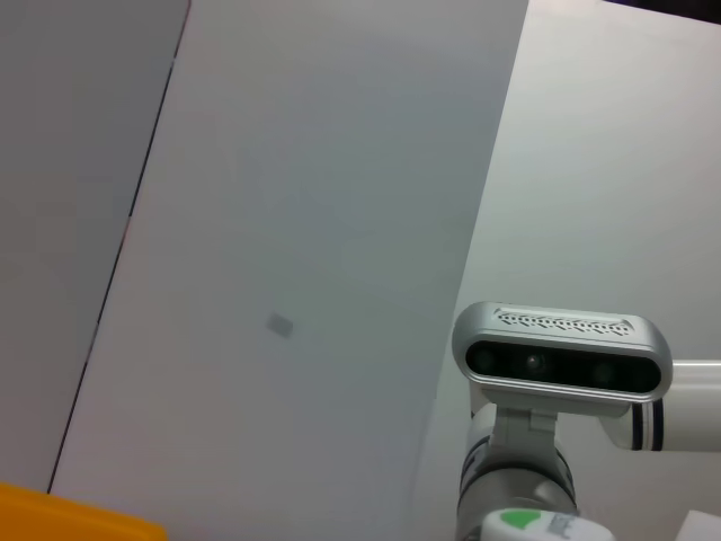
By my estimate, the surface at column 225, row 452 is 0.79 m from the camera.
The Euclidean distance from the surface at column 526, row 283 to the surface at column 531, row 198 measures 0.28 m.
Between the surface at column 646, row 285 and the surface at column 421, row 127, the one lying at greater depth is the surface at column 646, row 285.
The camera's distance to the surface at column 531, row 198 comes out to 2.27 m.
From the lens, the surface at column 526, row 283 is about 2.24 m away.
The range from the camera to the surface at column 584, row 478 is 2.24 m.
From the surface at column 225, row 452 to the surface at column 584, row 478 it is 1.77 m.
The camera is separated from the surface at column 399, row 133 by 0.83 m.
